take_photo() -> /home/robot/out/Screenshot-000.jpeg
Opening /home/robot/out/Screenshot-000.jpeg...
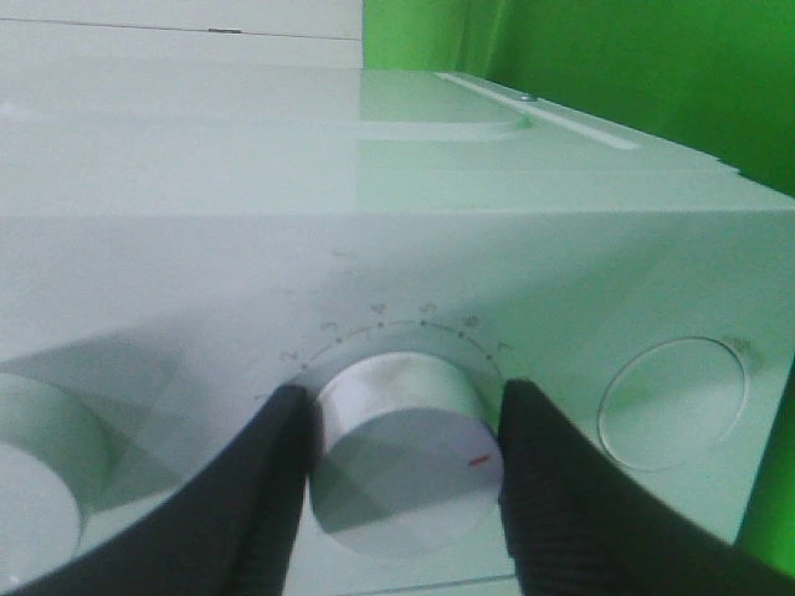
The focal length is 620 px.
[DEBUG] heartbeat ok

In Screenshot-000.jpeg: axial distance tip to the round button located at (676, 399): 10 mm
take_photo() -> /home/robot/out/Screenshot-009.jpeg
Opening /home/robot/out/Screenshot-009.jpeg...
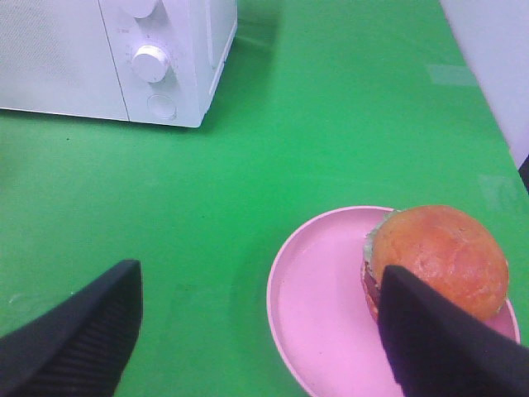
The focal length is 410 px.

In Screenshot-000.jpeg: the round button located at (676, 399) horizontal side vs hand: Right
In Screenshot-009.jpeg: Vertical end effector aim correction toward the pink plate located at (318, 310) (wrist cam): Down
